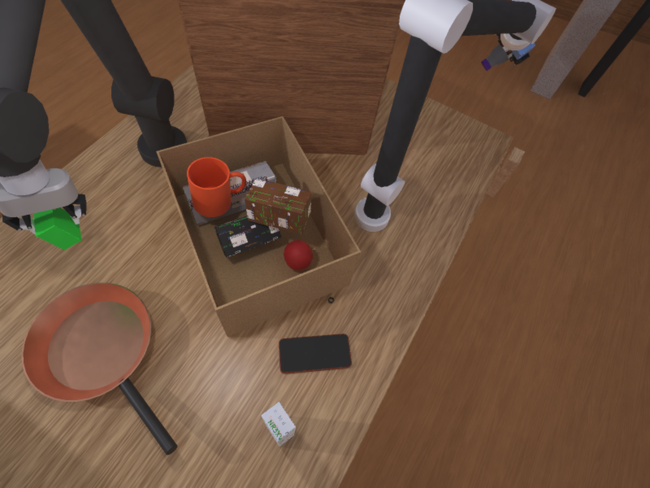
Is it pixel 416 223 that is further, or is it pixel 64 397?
pixel 416 223

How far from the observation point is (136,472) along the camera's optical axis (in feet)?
2.437

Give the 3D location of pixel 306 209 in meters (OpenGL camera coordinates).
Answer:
(-0.039, 0.073, -0.860)

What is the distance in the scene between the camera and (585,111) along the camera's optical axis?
88.47 inches

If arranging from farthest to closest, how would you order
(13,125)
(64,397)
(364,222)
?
1. (364,222)
2. (64,397)
3. (13,125)

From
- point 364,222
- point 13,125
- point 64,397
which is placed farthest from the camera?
point 364,222

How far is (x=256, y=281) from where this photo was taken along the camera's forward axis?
0.939m

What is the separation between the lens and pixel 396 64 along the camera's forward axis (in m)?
2.307

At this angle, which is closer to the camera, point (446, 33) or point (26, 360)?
point (446, 33)

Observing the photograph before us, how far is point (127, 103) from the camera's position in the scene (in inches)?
35.89

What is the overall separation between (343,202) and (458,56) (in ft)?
5.948

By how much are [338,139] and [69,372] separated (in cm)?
82.3

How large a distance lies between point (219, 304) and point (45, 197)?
1.294ft

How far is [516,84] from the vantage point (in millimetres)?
2309

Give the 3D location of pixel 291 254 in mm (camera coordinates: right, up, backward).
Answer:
(-76, -25, -909)

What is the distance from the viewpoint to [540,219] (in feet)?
6.113

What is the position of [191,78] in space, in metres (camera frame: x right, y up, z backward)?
(-0.412, 0.510, -1.247)

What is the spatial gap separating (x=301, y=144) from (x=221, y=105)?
234mm

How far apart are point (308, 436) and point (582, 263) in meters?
1.539

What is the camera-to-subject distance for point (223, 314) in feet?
2.486

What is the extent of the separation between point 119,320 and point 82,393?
153mm

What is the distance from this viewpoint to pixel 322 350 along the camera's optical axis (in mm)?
871
